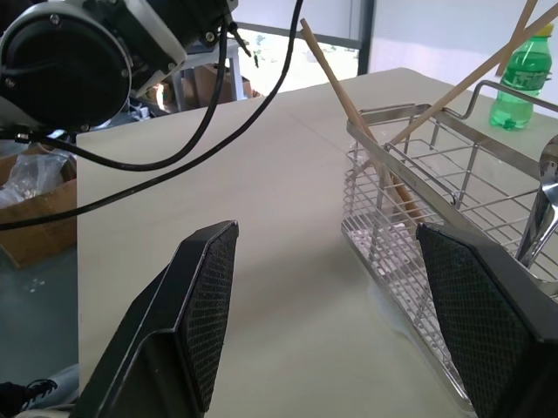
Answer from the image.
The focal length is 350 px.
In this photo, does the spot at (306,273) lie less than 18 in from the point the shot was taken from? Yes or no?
Yes.

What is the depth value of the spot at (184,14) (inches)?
8 in.

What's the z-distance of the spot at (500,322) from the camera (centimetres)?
6 cm.

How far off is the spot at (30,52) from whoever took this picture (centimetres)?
18 cm.

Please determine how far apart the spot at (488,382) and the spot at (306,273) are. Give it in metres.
0.28 m.

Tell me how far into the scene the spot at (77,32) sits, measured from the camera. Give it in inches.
7 in.

